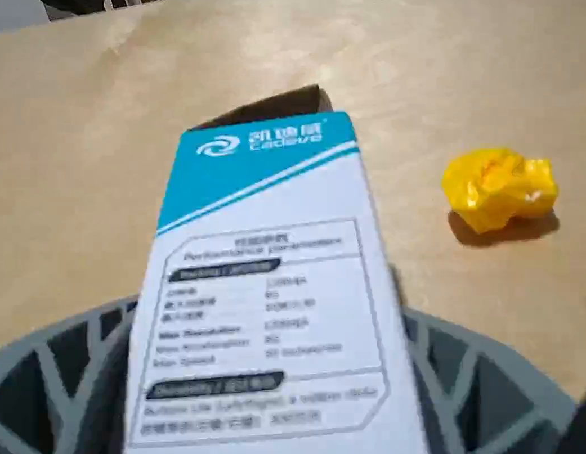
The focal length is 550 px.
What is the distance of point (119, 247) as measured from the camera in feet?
0.677

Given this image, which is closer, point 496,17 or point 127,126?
point 127,126

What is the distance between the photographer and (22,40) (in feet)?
1.485

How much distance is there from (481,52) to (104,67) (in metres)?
0.245

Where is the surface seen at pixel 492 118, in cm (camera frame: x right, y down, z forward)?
(8.5, -4.4, 22.7)

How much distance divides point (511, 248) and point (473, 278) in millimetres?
18

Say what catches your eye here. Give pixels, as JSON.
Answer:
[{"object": "carton", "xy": [264, 336]}]

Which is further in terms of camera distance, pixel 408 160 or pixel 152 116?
pixel 152 116

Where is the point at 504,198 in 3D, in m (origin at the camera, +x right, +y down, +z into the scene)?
(0.063, -0.007, 0.162)

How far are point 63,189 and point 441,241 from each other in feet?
0.556

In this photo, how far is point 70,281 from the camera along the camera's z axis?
0.197 meters

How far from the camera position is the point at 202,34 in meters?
0.374

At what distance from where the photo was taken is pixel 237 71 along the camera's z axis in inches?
12.30

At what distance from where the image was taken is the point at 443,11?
328 millimetres

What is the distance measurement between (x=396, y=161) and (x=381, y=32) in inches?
5.40

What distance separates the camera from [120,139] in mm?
275

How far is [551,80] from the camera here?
241 mm
